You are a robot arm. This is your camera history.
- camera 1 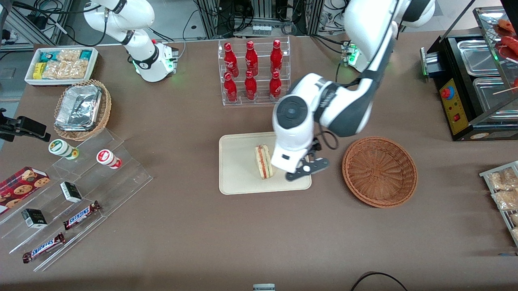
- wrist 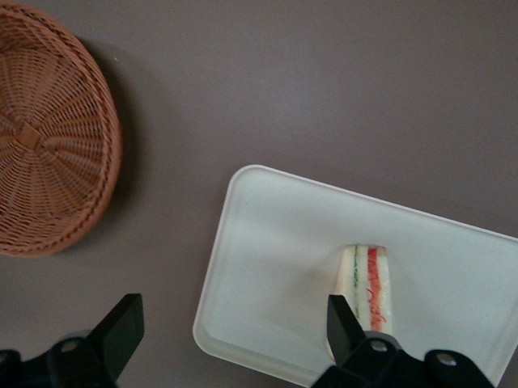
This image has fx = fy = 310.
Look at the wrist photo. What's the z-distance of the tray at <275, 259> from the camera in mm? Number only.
398

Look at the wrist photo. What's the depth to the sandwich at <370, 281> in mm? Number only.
347

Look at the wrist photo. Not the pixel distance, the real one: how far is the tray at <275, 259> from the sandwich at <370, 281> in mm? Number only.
116

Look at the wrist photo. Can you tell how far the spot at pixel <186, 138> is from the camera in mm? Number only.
390

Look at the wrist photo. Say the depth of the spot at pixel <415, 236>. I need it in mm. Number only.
369

